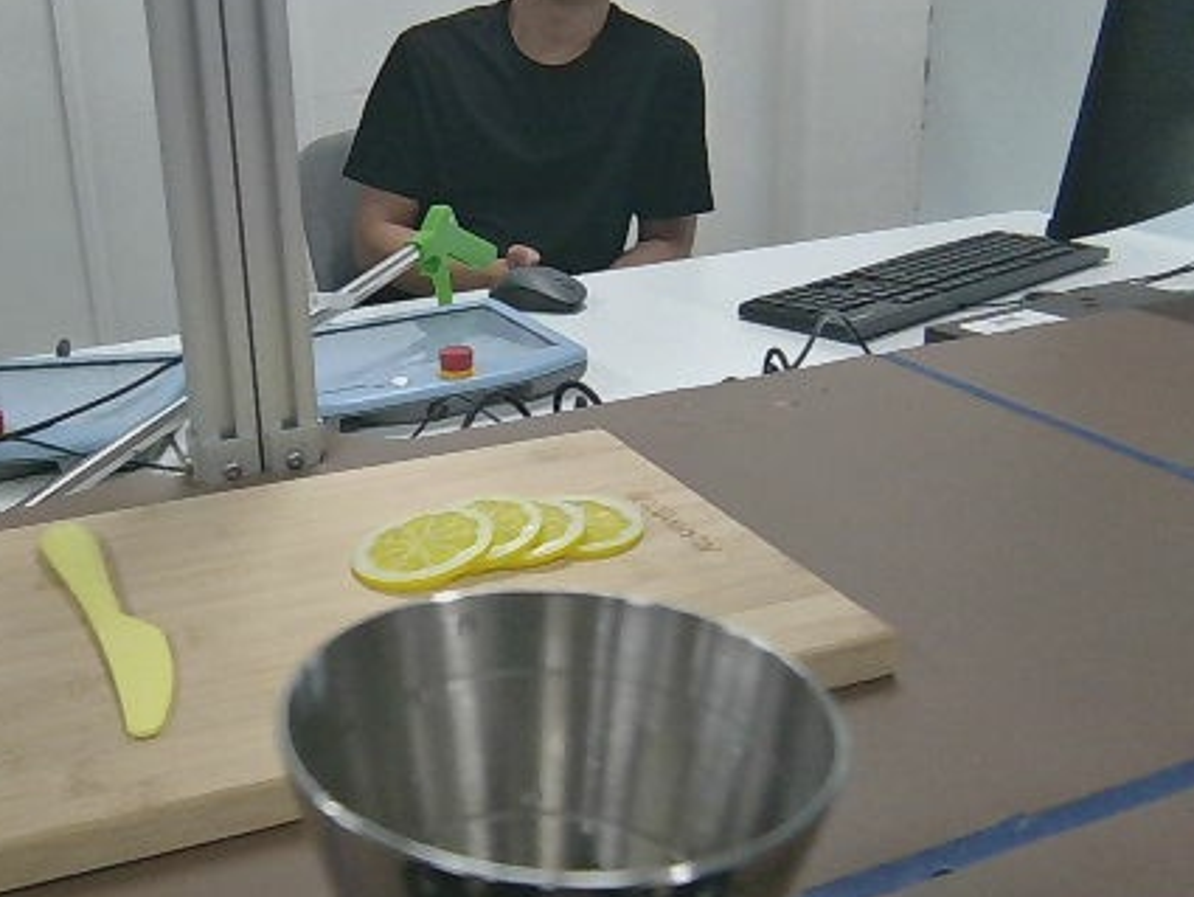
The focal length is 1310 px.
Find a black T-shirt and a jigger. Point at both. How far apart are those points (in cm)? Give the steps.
Black T-shirt: pixel (546, 158), depth: about 179.3 cm
Jigger: pixel (563, 791), depth: about 14.1 cm
Difference in the image plane: about 44.8 cm
Depth difference = 179.3 - 14.1 = 165.2 cm
Distance = sqrt(difference in the image plane^2 + depth difference^2) = sqrt(44.8^2 + 165.2^2) = 171.2 cm
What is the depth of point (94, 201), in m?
2.48
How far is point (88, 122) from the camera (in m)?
2.43
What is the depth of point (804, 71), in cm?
255.9
